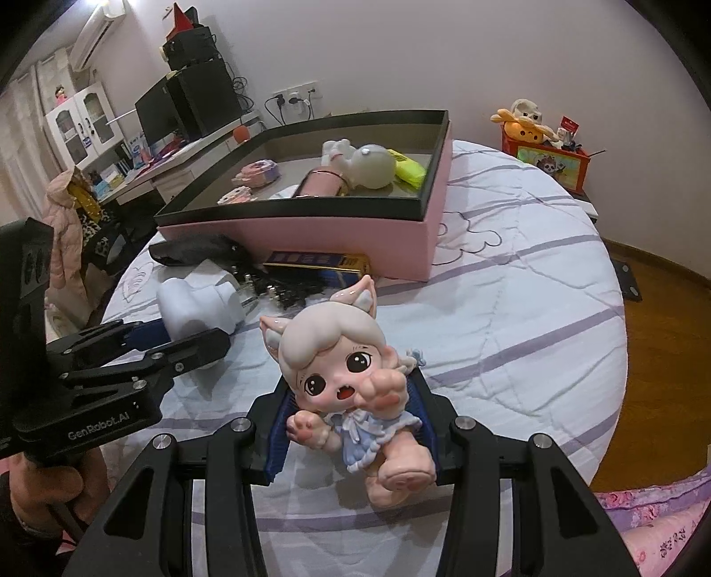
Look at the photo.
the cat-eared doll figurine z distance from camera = 0.082 m.
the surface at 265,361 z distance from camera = 0.158 m.
